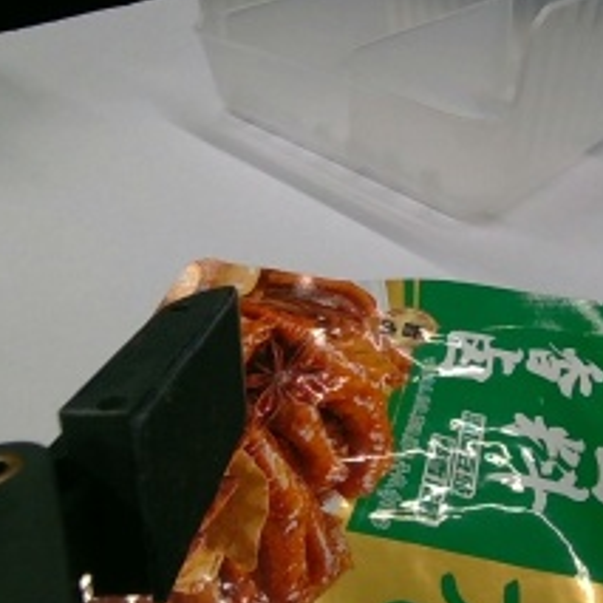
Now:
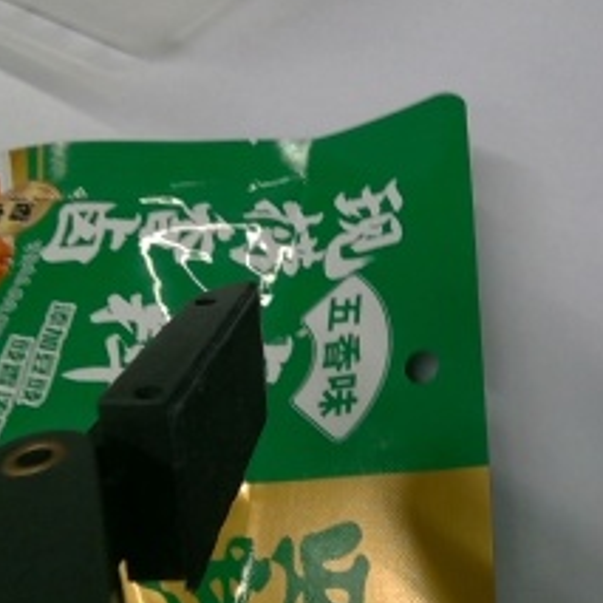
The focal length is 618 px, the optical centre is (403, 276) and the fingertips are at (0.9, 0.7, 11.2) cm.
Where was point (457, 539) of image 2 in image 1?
out of view
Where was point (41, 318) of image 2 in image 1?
[455, 423]
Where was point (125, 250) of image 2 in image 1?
[516, 377]
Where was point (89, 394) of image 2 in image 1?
[514, 497]
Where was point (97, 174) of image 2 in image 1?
[468, 310]
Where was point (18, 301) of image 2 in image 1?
[429, 405]
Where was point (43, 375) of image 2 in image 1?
[469, 472]
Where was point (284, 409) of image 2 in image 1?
out of view
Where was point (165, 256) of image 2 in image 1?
[552, 387]
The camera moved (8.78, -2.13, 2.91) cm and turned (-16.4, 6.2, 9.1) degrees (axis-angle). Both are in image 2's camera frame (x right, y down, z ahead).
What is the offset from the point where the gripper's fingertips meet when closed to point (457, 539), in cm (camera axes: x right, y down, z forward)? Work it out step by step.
Same point in image 1: out of view, so can't triangulate
Depth by eye ≈ 11.9 cm
Right of the camera = (x - centre x) · depth / focal length = (457 - 403) · 11.9 / 618 = 1.0 cm
Down from the camera = (y - centre y) · depth / focal length = (539 - 276) · 11.9 / 618 = 5.1 cm
Offset = (right, down, depth) - fingertips = (1.0, 5.1, 11.9) - (0.9, 0.7, 11.2) = (0.1, 4.4, 0.7) cm
If I closed now, would that point be between the fingertips? no
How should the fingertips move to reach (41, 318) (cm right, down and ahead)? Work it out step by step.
Same point in image 1: (455, 423)
Lens distortion: small
Without the rotation = (455, 423) rotated by (16.4, -6.2, -9.1) degrees = (395, 239)
Disparity in x = 395 - 41 = 354 px
Pixels from centre = 395 - 403 = -8 px
Depth = (focal length · move right - pixels from centre · move ahead) / disparity = (618 · 8.78 - (-8) · 2.91) / 354 = (5426.04 - (-23.28)) / 354 = 5449.32 / 354 = 15.4 cm
Right of the camera = (x - centre x) · depth / focal length = (41 - 403) · 15.4 / 618 = -9.0 cm
Down from the camera = (y - centre y) · depth / focal length = (318 - 276) · 15.4 / 618 = 1.0 cm
Offset = (right, down, depth) - fingertips = (-9.0, 1.0, 15.4) - (0.9, 0.7, 11.2) = (-9.9, 0.3, 4.2) cm
If I closed now, would that point be between the fingertips? no
